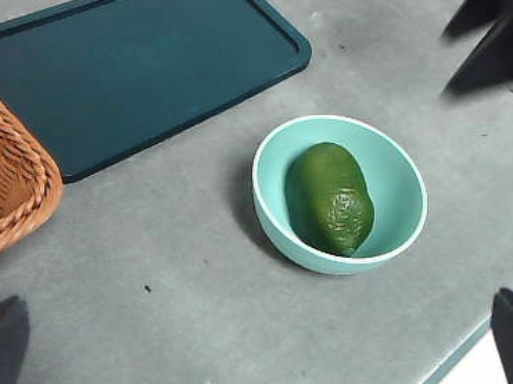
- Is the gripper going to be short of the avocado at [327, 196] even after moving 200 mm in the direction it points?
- Yes
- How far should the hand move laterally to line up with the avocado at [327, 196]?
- Something like 43 mm to the right.
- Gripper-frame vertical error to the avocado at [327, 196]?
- Move the gripper 102 mm down.
